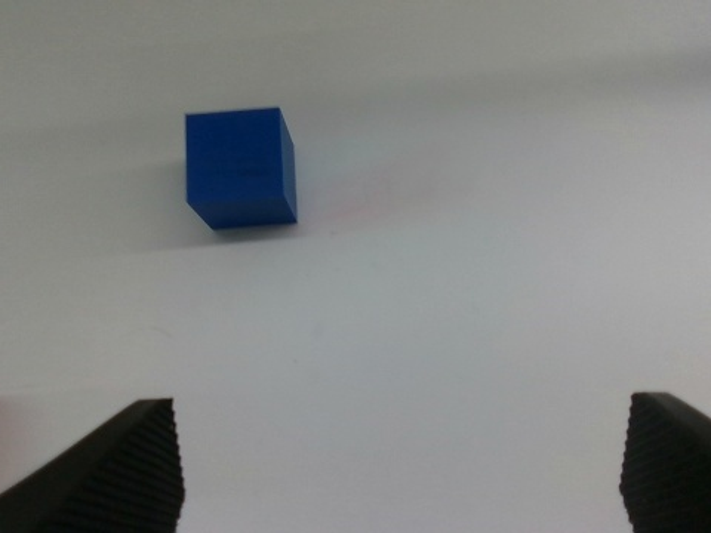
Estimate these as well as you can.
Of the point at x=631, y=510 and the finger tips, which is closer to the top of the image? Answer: The finger tips are nearer the top of the image than the point at x=631, y=510.
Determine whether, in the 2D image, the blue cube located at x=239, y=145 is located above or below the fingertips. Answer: The blue cube located at x=239, y=145 appears above the fingertips in the 2D image.
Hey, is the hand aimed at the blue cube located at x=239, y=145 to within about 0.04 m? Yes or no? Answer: no
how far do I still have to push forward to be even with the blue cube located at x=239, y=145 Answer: 251 mm more.
